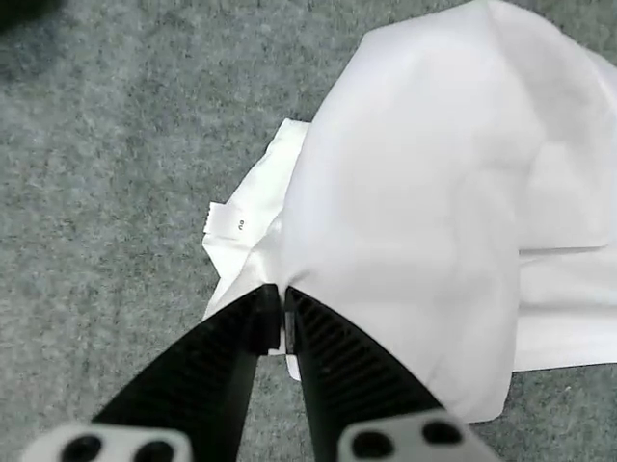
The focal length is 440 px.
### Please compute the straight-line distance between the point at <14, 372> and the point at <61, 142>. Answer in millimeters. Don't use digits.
one hundred nineteen millimetres

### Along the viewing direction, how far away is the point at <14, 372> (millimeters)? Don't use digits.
two hundred twenty-one millimetres

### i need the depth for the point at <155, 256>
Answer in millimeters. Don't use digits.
two hundred fourteen millimetres

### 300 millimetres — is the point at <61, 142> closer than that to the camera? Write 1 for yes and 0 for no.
1

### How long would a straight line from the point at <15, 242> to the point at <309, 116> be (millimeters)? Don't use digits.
one hundred fifty-two millimetres

